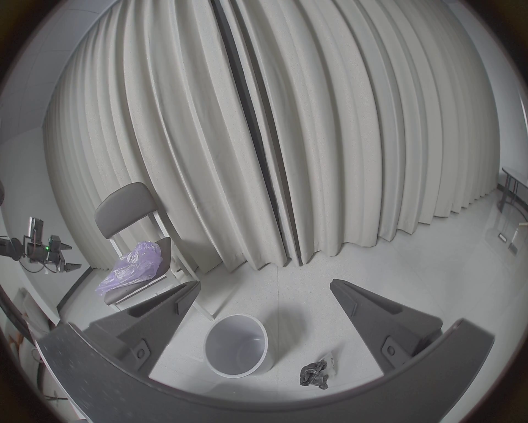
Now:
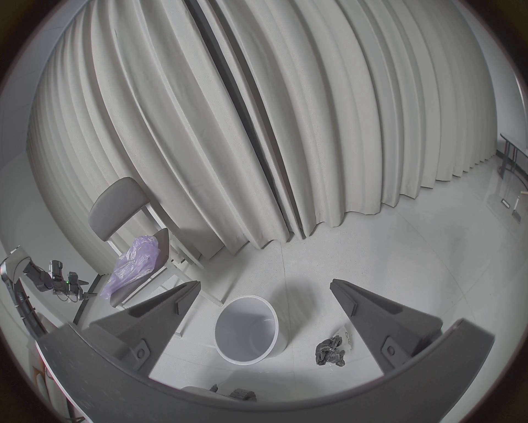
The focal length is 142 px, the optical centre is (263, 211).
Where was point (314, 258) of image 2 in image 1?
[308, 285]
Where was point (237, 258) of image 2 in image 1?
[233, 276]
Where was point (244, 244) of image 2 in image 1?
[242, 264]
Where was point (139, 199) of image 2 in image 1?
[148, 205]
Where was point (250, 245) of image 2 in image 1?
[248, 265]
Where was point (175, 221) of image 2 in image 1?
[178, 232]
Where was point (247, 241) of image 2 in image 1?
[245, 261]
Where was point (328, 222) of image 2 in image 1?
[325, 251]
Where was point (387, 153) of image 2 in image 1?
[387, 190]
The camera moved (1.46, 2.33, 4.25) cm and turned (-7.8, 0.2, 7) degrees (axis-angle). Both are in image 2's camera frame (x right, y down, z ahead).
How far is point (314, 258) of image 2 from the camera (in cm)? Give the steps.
In image 1: (308, 285)
Lens distortion: too large to triangulate
Depth by eye ~ 73.0 cm
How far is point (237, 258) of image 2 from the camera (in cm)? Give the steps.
In image 1: (233, 276)
Lens distortion: small
Corrected for the turn = (233, 276) rotated by (7.8, -0.2, -7) degrees = (241, 257)
Disparity in x = 241 - 237 = 4 px, too small to triangulate
Depth by eye ~ 94.4 cm
